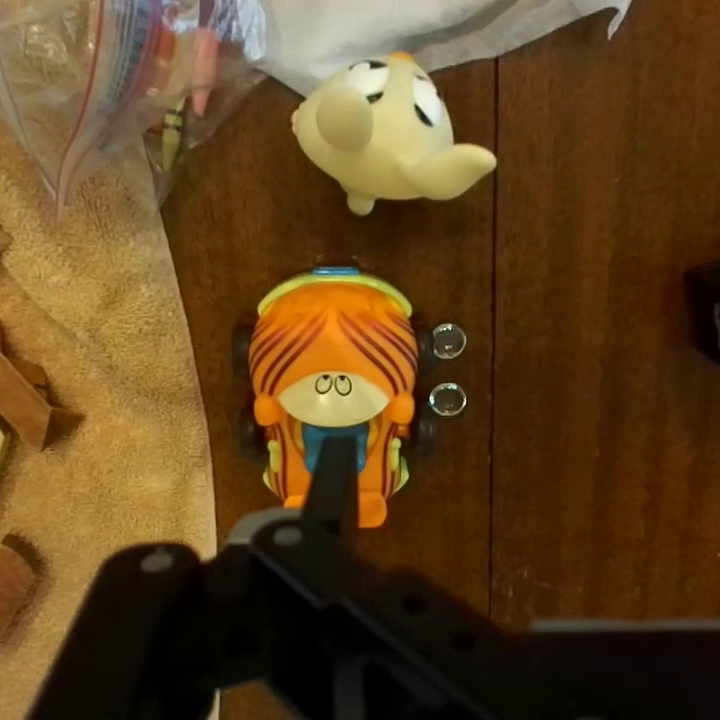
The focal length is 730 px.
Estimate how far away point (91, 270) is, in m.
0.341
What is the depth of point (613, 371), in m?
0.398
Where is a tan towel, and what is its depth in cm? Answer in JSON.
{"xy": [114, 491], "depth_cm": 39.0}
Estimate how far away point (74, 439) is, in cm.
37.9
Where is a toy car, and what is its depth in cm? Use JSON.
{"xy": [327, 356], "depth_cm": 30.9}
